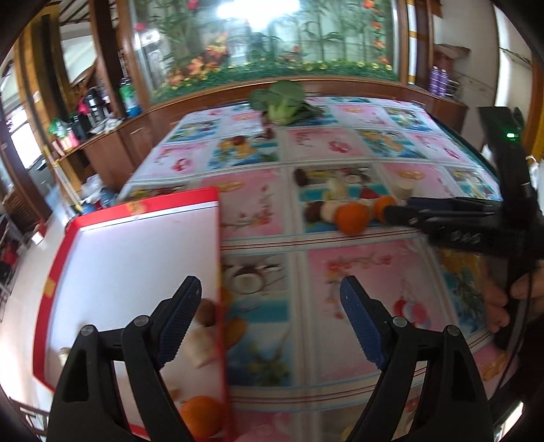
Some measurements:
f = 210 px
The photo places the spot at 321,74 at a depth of 1030 millimeters.
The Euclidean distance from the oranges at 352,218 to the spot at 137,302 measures 232 millimeters.
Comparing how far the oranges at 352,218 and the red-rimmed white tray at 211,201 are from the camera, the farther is the red-rimmed white tray.
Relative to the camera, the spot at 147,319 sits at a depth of 67 millimeters.
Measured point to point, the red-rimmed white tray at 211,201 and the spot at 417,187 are 293 millimeters apart.
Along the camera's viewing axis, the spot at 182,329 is 79 millimeters out.
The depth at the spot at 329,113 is 459 millimeters.
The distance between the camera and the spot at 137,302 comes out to 169 millimeters.
